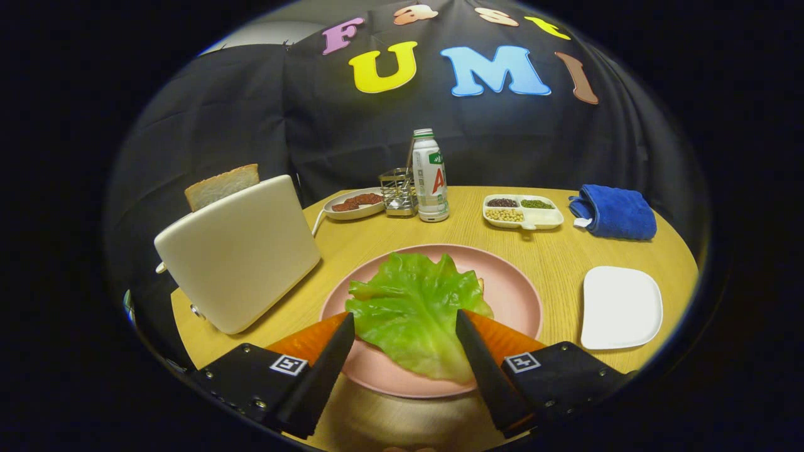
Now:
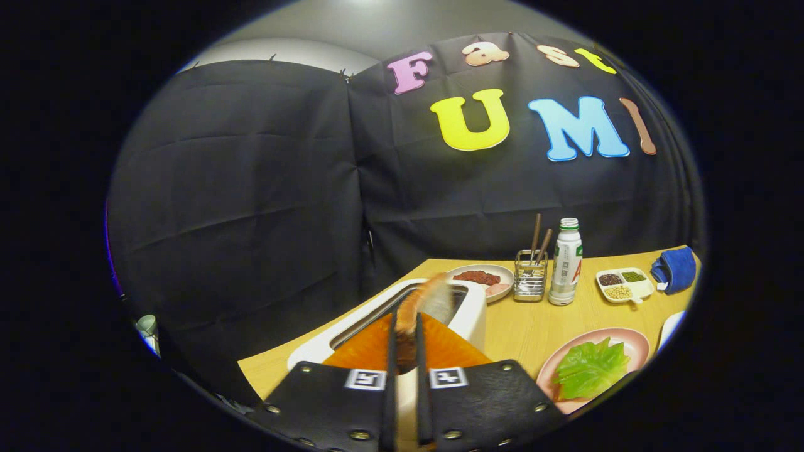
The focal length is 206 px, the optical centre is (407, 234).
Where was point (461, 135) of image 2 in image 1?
[371, 80]
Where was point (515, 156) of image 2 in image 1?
[420, 94]
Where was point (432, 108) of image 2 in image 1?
[350, 62]
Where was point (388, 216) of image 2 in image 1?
[308, 159]
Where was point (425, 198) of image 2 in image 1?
[337, 138]
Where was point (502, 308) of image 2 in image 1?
[371, 222]
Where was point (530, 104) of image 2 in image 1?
[443, 51]
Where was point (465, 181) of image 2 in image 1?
[371, 119]
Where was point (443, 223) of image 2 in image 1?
[352, 160]
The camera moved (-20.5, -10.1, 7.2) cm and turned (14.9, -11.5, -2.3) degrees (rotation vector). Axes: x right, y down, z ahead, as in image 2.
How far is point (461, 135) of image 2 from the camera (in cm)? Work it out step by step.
Same point in image 1: (371, 80)
Lens distortion: too large to triangulate
Depth by eye ≈ 74.7 cm
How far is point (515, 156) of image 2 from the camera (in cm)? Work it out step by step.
Same point in image 1: (420, 94)
Lens distortion: too large to triangulate
Depth by eye ≈ 65.4 cm
